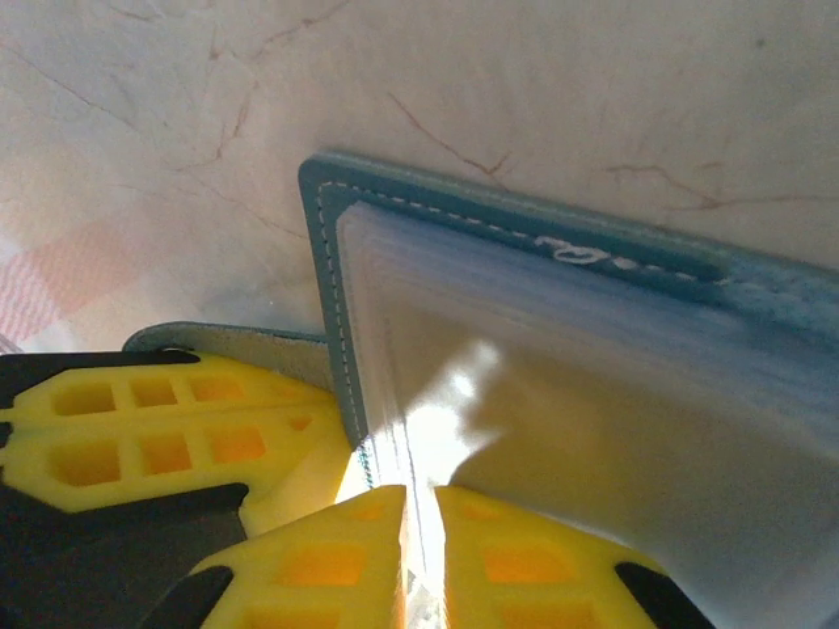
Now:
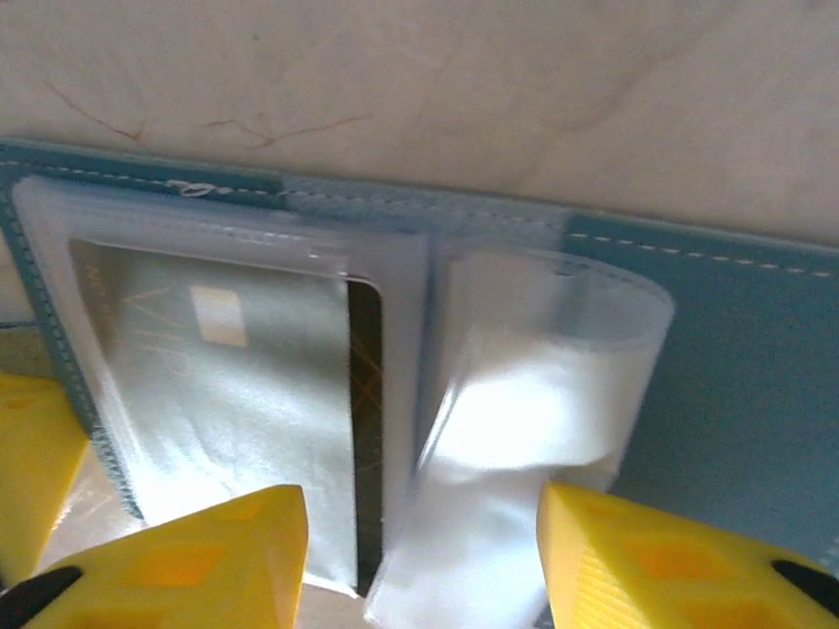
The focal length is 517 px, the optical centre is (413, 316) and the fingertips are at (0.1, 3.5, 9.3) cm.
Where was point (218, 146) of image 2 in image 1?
[618, 197]
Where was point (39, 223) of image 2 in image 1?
[357, 259]
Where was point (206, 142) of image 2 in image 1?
[599, 189]
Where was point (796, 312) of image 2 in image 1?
out of view
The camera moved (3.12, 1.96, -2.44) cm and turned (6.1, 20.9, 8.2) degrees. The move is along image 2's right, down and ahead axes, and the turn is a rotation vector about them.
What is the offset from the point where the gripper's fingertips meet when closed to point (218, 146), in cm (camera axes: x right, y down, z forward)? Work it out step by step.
In image 1: (618, 197)
Lens distortion: small
Corrected for the turn = (618, 197) rotated by (-6.1, -20.9, -8.2) degrees = (405, 247)
Parallax in x = 405 - 218 = 187 px
Pixels from centre = 405 - 413 = -8 px
Depth = (focal length × move right - pixels from centre × move ahead) / parallax = (517 × 3.12 - (-8) × (-2.44)) / 187 = (1613.04 - 19.52) / 187 = 1593.52 / 187 = 8.5 cm
Right of the camera = (x - centre x) × depth / focal length = (218 - 413) × 8.5 / 517 = -3.2 cm
Down from the camera = (y - centre y) × depth / focal length = (146 - 316) × 8.5 / 517 = -2.8 cm
Offset = (right, down, depth) - fingertips = (-3.2, -2.8, 8.5) - (0.1, 3.5, 9.3) = (-3.3, -6.3, -0.8) cm
Between the fingers? no
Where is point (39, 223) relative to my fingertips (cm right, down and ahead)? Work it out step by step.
In image 1: (357, 259)
Lens distortion: small
Corrected for the turn = (357, 259) rotated by (-6.1, -20.9, -8.2) degrees = (145, 335)
Parallax in y = 335 - 223 = 112 px
Pixels from centre = 335 - 316 = 19 px
Depth = (focal length × move down - pixels from centre × move ahead) / parallax = (517 × 1.96 - 19 × (-2.44)) / 112 = (1013.32 - (-46.36)) / 112 = 1059.68 / 112 = 9.5 cm
Right of the camera = (x - centre x) × depth / focal length = (39 - 413) × 9.5 / 517 = -6.9 cm
Down from the camera = (y - centre y) × depth / focal length = (223 - 316) × 9.5 / 517 = -1.7 cm
Offset = (right, down, depth) - fingertips = (-6.9, -1.7, 9.5) - (0.1, 3.5, 9.3) = (-7.0, -5.2, 0.2) cm
Between the fingers? no
